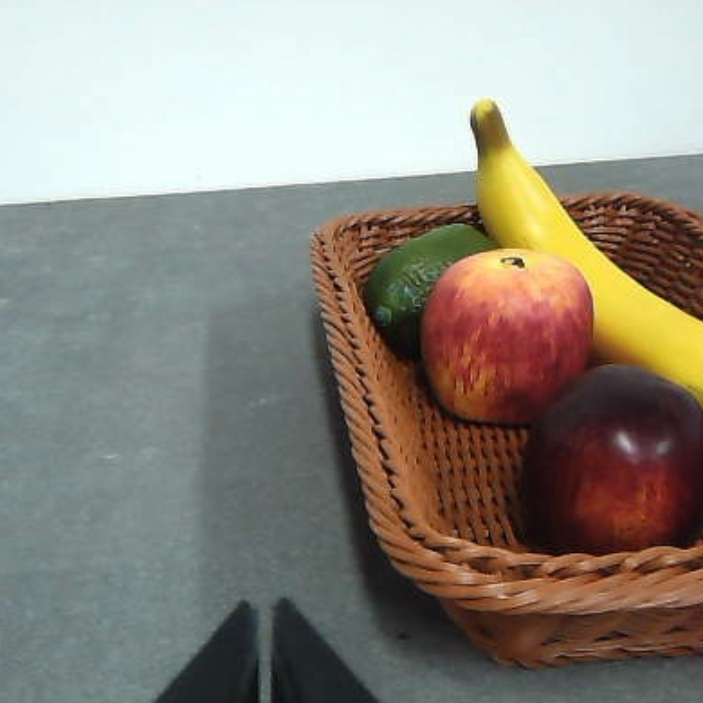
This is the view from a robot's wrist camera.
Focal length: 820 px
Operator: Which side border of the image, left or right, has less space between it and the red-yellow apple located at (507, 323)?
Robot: right
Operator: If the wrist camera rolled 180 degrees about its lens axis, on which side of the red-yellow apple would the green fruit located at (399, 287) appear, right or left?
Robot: right
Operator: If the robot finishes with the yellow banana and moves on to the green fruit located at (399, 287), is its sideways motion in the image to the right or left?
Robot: left
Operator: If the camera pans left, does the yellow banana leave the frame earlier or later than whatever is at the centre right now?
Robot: earlier
